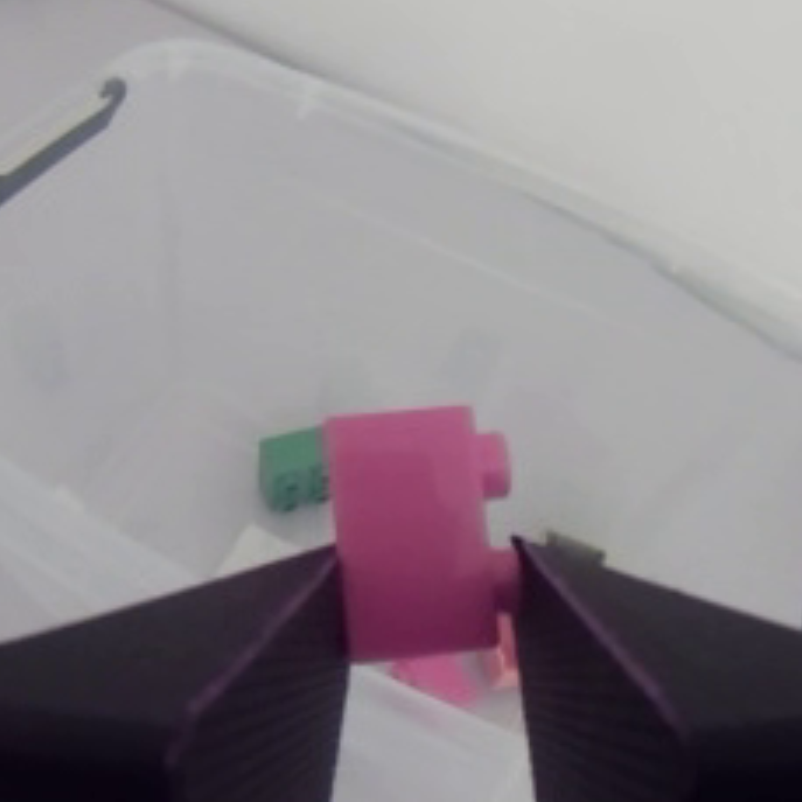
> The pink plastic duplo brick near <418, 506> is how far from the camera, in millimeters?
about 95 millimeters
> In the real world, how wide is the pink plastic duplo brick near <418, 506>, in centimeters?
about 1.8 centimeters
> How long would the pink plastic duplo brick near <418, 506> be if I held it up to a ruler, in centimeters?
about 3.1 centimeters
